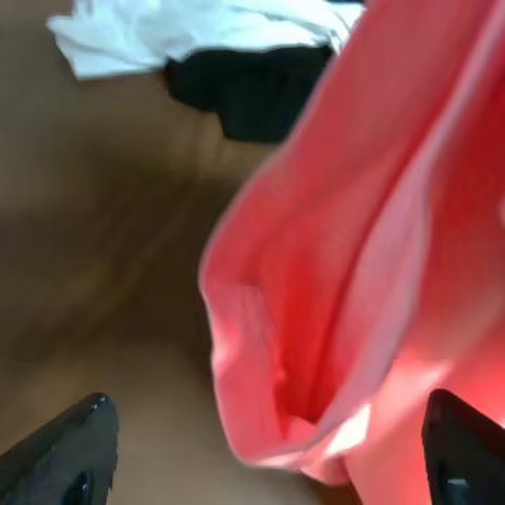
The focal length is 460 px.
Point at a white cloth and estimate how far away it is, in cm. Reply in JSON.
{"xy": [119, 35], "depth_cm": 44.6}
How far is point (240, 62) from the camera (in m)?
0.432
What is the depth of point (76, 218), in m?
0.366
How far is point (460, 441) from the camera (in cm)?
7.8
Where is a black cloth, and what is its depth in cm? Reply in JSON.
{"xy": [253, 86], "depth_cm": 43.9}
